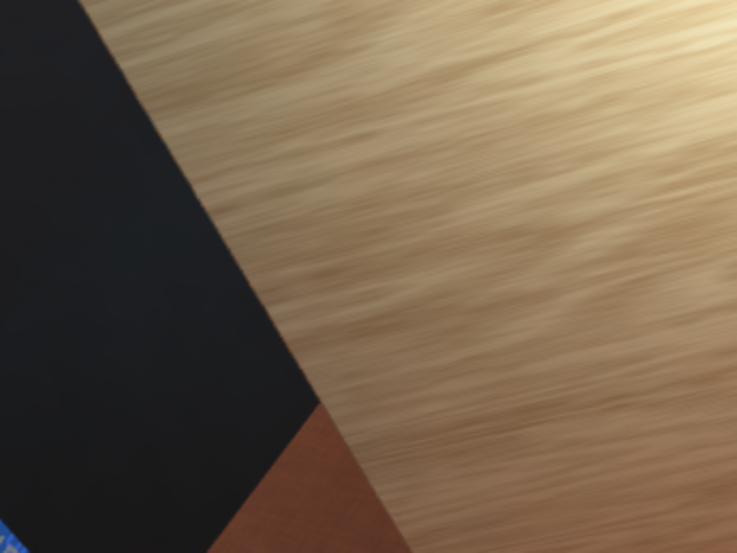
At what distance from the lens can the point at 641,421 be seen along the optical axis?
19.74 inches

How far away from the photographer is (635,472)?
0.521 meters

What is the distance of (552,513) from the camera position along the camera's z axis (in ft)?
1.777

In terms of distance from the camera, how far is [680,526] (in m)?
0.540

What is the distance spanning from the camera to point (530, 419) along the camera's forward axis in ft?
1.662

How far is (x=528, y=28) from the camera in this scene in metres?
0.395

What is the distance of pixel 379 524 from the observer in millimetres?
701
